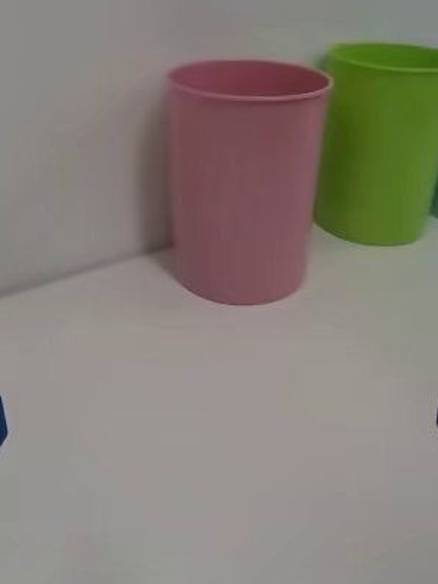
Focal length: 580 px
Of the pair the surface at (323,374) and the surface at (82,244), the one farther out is the surface at (82,244).
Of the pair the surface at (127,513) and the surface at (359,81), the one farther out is the surface at (359,81).
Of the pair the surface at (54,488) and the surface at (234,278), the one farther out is the surface at (234,278).
